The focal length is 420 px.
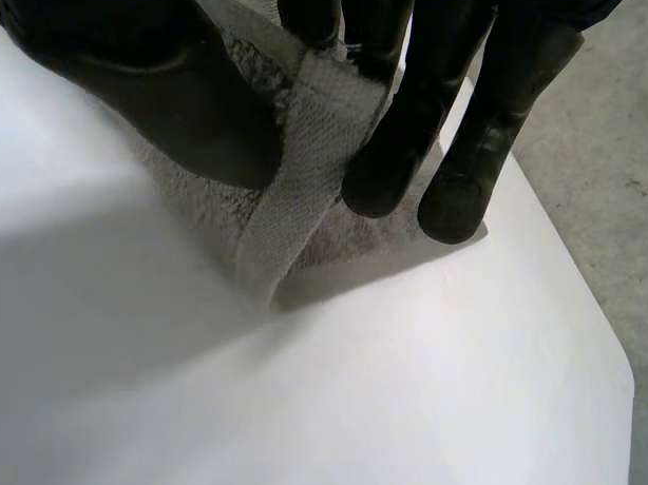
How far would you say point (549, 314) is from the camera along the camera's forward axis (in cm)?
43.4

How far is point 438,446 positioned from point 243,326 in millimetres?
137

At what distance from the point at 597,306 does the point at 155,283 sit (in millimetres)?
619

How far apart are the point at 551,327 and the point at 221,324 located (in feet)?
1.22

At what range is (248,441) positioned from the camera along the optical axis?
163 millimetres

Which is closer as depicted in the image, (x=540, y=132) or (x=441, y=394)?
(x=441, y=394)

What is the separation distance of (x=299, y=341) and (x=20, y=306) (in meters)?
0.11

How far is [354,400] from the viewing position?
0.21m

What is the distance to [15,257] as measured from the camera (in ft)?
0.45

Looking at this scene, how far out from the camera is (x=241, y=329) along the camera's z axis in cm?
18.1

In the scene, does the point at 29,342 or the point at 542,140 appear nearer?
the point at 29,342

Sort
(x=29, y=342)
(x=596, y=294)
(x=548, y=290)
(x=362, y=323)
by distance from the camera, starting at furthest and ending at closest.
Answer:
1. (x=596, y=294)
2. (x=548, y=290)
3. (x=362, y=323)
4. (x=29, y=342)

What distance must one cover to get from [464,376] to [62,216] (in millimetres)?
250

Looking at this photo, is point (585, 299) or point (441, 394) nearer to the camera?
point (441, 394)

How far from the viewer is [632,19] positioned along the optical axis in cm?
48.9

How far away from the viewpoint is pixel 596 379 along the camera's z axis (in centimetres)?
45.7

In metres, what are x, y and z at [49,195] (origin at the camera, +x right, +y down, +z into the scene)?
(-0.100, -0.017, 0.149)

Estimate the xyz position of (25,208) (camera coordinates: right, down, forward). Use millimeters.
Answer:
(-105, -12, 143)

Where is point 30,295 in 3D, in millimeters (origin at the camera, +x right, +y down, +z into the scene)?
(-97, 18, 135)

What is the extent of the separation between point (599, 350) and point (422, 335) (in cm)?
37.1

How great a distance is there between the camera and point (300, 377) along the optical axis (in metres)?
0.19

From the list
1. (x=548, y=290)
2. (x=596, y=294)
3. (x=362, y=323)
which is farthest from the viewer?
(x=596, y=294)

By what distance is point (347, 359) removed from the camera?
214mm
